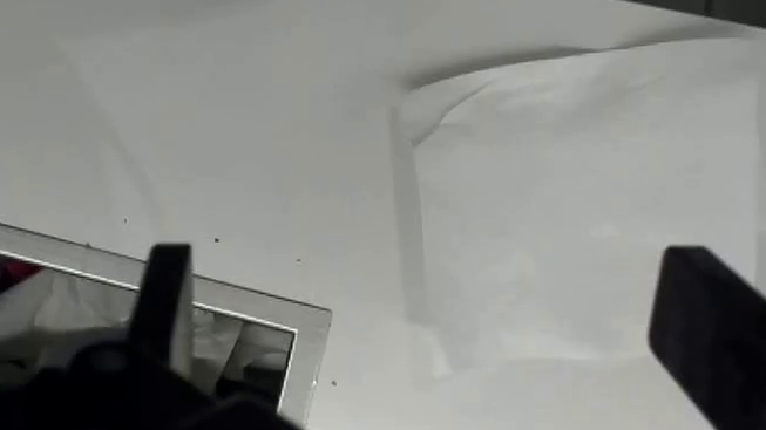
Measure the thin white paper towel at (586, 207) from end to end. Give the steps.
Real size ≈ 17.7 cm
Opposite edges: (421, 227), (757, 187)
Size in the image = √((757 - 421)² + (227 - 187)²) = 338 px
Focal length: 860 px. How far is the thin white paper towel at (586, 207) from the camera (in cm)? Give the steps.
Depth = focal length × real size / size in the image = 860 × 17.7 / 338 = 45.0 cm
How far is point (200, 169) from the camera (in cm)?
50.2
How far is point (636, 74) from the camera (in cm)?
46.1
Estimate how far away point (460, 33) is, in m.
0.476
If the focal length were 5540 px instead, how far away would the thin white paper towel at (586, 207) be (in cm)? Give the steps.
Depth = focal length × real size / size in the image = 5540 × 17.7 / 338 = 290.1 cm
